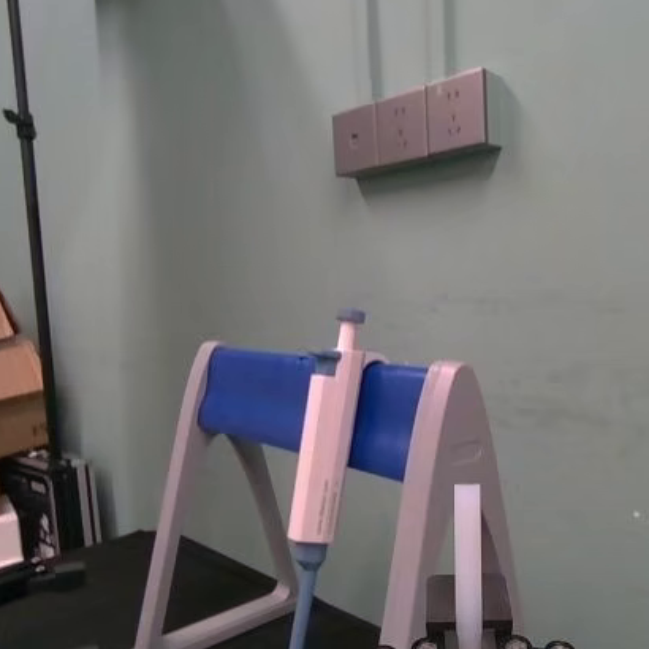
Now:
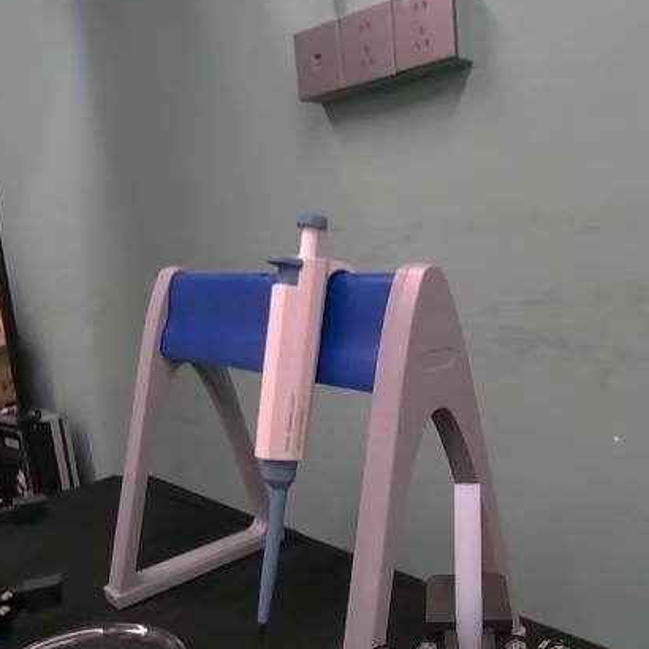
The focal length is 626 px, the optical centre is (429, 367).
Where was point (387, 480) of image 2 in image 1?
[414, 569]
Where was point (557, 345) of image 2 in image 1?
[579, 419]
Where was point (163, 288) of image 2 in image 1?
[203, 363]
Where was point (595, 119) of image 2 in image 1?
[618, 205]
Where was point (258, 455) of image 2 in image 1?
[291, 536]
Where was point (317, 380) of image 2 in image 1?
[349, 465]
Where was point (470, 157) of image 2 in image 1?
[497, 235]
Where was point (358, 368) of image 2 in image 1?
[390, 457]
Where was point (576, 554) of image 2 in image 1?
[595, 629]
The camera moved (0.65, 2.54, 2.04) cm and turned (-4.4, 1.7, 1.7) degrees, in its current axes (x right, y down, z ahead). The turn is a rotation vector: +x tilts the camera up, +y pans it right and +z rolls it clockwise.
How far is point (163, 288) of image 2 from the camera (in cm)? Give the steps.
Same point in image 1: (203, 363)
Lens distortion: small
Corrected for the turn = (203, 363) rotated by (4.4, -1.7, -1.7) degrees = (180, 322)
Parallax in y = 322 - 288 = 34 px
Pixels from centre = 322 - 367 = -45 px
Depth = (focal length · move down - pixels from centre · move ahead) / parallax = (626 · 2.54 - (-45) · 2.04) / 34 = (1590.04 - (-91.8)) / 34 = 1681.84 / 34 = 49.5 cm
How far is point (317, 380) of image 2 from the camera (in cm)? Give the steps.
Same point in image 1: (349, 465)
Lens distortion: small
Corrected for the turn = (349, 465) rotated by (4.4, -1.7, -1.7) degrees = (333, 419)
Parallax in y = 419 - 380 = 39 px
Pixels from centre = 419 - 367 = 52 px
Depth = (focal length · move down - pixels from centre · move ahead) / parallax = (626 · 2.54 - 52 · 2.04) / 39 = (1590.04 - 106.08) / 39 = 1483.96 / 39 = 38.1 cm
